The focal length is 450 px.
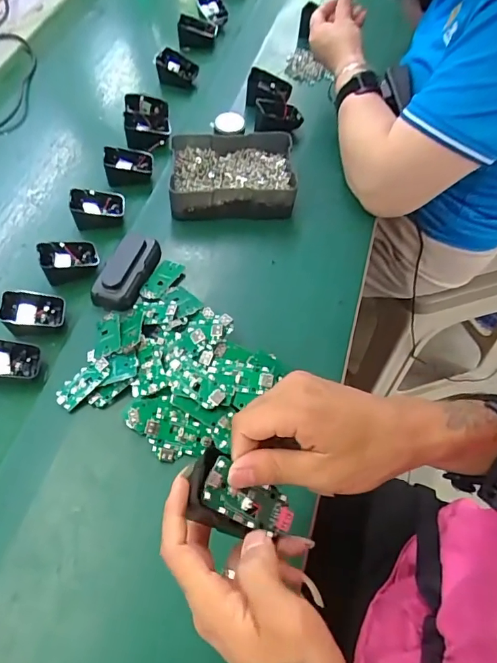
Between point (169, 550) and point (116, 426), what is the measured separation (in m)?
0.21

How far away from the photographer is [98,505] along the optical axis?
38.6cm

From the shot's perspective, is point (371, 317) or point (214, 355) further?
point (371, 317)

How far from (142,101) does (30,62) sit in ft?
1.16

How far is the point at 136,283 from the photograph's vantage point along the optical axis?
1.710 feet

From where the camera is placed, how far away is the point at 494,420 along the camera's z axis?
1.063 feet

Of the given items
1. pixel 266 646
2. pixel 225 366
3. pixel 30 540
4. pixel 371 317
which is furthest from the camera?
pixel 371 317

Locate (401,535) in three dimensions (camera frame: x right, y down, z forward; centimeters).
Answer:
(18.5, 25.3, 55.8)

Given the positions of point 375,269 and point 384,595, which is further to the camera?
point 375,269

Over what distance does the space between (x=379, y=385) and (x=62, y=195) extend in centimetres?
74.7

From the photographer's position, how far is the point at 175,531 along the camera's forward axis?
0.809 ft

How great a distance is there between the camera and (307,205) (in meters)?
0.61

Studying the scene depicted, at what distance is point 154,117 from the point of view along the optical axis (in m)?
0.71

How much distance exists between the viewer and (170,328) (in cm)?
47.6

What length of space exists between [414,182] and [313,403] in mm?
401

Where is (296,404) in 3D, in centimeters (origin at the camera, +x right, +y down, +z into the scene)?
(2.6, 4.3, 26.3)

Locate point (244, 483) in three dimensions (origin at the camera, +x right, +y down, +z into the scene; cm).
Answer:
(-0.3, 9.5, 27.3)

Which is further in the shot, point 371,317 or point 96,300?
point 371,317

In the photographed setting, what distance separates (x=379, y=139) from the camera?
58.3cm

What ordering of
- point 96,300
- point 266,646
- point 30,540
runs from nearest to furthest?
1. point 266,646
2. point 30,540
3. point 96,300

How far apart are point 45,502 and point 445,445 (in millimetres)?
330

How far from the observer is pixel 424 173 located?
567 millimetres

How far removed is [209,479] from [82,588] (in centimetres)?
18.7
